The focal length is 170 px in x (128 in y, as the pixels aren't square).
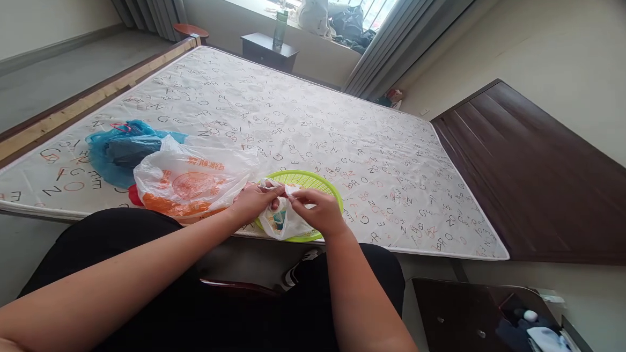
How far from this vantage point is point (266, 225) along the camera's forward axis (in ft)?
1.06

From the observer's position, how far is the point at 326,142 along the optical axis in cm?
97.5

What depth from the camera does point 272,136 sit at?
2.784ft

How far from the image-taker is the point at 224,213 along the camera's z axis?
11.39 inches

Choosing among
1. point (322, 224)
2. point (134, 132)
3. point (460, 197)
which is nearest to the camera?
point (322, 224)

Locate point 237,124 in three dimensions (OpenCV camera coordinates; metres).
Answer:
(-0.377, -0.335, 0.808)

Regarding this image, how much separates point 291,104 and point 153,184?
94.9 centimetres

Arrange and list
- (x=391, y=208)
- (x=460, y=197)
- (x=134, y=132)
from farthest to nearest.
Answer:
(x=460, y=197) → (x=391, y=208) → (x=134, y=132)

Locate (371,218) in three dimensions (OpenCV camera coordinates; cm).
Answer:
(26.3, 25.7, 76.5)

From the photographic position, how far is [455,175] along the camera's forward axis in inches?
51.42

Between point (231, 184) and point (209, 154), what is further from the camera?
point (209, 154)

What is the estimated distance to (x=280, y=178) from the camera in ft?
1.62

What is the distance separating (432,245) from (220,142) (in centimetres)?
114.7

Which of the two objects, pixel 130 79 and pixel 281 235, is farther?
pixel 130 79

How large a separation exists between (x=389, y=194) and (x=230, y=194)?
774 millimetres

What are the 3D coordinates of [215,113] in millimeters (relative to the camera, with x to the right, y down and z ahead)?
(-480, -403, 797)

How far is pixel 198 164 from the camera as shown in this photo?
541mm

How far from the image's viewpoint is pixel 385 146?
1.18 metres

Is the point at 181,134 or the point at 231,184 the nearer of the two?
the point at 231,184

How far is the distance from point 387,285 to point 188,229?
454 millimetres

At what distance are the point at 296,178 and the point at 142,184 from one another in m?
0.42

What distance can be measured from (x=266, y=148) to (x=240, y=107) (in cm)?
37.2

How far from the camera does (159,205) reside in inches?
16.78
